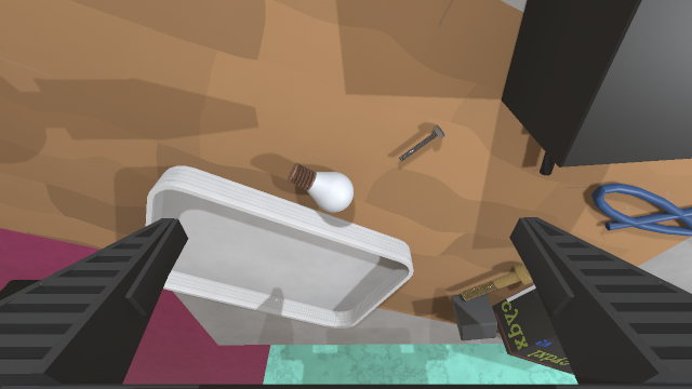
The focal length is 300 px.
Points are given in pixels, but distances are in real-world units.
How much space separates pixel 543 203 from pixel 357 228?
119 millimetres

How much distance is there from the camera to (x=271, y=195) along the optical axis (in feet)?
0.613

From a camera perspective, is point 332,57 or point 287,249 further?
point 287,249

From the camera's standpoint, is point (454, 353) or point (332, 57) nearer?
point (332, 57)

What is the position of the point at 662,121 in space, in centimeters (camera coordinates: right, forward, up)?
(9.6, 9.0, 2.2)

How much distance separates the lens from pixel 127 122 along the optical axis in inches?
6.09

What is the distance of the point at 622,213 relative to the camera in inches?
7.59

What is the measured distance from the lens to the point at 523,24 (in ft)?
0.389

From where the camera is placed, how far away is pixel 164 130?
157 millimetres

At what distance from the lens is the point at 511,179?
0.577ft

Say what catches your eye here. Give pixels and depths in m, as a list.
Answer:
- tray [275,252]: 0.222 m
- block [604,80]: 0.082 m
- bolt [423,143]: 0.155 m
- cube [475,318]: 0.244 m
- bulb [323,187]: 0.158 m

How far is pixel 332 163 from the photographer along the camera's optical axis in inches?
6.69

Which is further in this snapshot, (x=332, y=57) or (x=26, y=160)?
(x=26, y=160)

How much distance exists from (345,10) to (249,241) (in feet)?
0.522

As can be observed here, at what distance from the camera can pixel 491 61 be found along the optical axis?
13.1cm

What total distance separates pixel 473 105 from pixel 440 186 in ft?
0.172

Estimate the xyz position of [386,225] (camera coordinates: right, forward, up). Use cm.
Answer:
(2.8, 20.4, -2.1)

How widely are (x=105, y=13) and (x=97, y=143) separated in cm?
7.3
